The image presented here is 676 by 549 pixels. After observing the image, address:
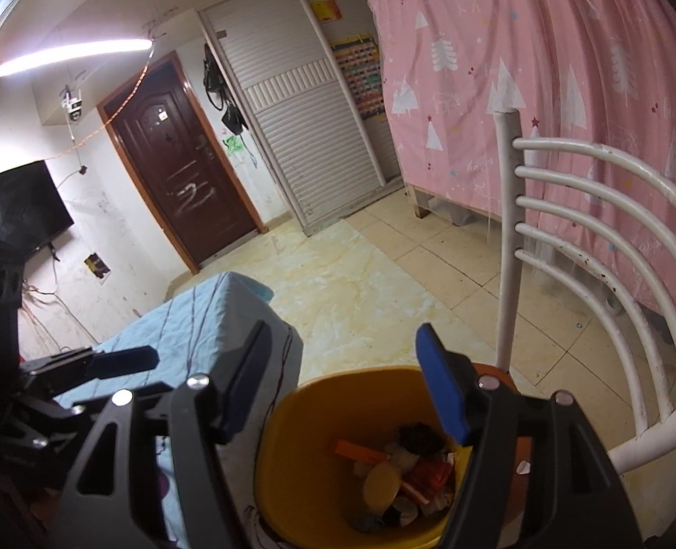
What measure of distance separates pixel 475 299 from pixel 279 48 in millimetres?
1963

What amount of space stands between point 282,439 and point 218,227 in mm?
2563

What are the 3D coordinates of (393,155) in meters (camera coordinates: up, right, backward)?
(0.975, 0.452, -2.099)

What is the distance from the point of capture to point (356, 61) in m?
1.643

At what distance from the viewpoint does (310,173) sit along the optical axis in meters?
1.923

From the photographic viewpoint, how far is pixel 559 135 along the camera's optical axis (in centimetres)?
59.5

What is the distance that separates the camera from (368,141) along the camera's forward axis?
1931 mm

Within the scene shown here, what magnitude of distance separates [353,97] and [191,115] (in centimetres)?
145.1

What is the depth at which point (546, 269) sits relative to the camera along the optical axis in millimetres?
251

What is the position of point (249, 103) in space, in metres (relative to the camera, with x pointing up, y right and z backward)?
(1.142, -0.605, -1.543)

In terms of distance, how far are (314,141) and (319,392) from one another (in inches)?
73.65

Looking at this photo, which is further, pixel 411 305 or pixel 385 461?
pixel 411 305

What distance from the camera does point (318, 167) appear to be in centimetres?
192.6

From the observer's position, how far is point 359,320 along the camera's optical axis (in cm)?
127.2

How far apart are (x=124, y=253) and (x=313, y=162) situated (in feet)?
5.886

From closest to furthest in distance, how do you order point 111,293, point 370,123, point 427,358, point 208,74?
point 427,358 → point 208,74 → point 111,293 → point 370,123

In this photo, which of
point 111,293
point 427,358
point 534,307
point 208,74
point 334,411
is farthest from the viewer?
point 111,293

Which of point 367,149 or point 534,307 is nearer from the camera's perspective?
point 534,307

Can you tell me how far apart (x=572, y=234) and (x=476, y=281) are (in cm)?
52.3

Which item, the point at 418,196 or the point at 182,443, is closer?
the point at 182,443

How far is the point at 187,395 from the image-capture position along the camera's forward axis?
0.069 metres

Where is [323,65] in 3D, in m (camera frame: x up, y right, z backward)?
(1.477, -0.112, -1.562)

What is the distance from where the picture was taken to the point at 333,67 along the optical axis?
1582 millimetres
